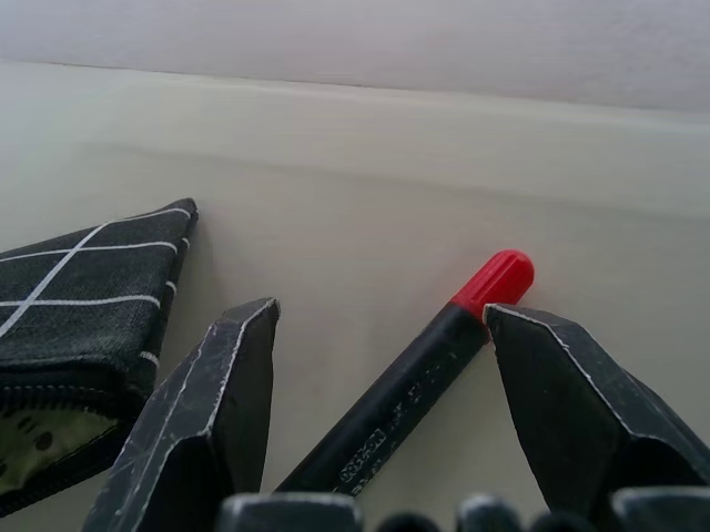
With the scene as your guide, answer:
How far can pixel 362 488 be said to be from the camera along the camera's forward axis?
4.65 inches

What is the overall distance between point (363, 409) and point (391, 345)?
24 mm

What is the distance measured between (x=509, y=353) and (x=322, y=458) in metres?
0.060

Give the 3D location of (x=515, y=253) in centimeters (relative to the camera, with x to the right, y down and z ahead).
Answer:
(5.2, -0.4, 13.9)

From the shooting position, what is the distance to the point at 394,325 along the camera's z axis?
0.142 m

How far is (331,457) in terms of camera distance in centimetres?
11.8

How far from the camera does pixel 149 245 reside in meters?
0.152

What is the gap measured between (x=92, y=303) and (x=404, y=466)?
0.339ft

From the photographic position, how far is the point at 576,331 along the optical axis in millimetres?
74

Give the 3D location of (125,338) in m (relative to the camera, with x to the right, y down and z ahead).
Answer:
(-0.058, 0.019, 0.113)

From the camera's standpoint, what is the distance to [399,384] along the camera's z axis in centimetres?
12.4

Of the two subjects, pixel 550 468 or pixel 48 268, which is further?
pixel 48 268

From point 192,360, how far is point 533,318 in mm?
60

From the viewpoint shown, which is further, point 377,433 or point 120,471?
point 377,433

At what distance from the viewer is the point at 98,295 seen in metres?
0.132

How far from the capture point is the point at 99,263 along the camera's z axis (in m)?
0.146

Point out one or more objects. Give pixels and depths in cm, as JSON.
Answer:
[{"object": "red marker", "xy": [444, 344], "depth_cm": 12.7}]

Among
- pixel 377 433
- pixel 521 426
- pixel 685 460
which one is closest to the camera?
pixel 685 460
